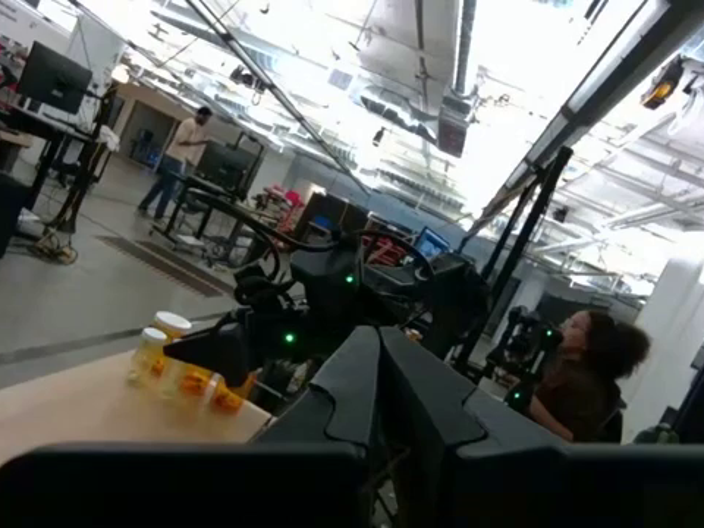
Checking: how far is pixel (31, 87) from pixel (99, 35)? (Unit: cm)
74.0 cm.

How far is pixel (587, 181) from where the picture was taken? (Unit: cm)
486.9 cm.

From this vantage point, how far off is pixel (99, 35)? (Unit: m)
3.630 m.

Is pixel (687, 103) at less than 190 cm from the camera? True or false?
False.

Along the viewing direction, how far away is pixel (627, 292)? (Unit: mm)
4875 mm.

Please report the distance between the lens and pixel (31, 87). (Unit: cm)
320.4 cm.

